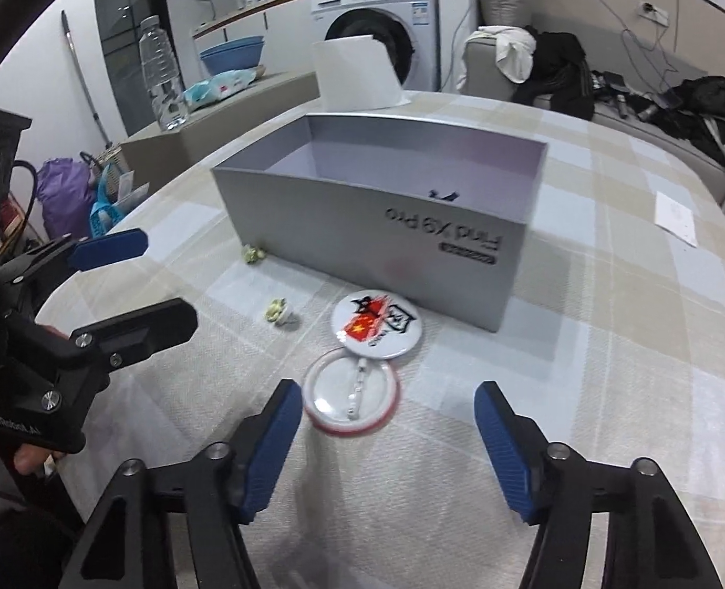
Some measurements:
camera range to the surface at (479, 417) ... 10.4cm
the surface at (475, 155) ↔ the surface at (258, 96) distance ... 47.4cm
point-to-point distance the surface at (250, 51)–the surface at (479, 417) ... 83.6cm
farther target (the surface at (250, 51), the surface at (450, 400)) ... the surface at (250, 51)
